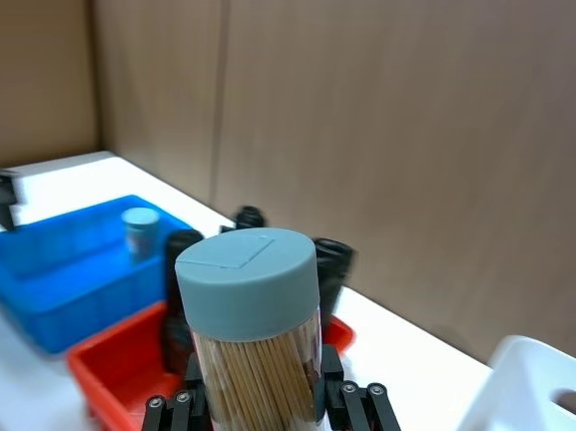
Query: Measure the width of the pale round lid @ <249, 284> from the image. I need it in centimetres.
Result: Approximately 4 cm.
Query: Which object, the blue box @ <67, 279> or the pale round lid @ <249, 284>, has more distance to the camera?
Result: The blue box.
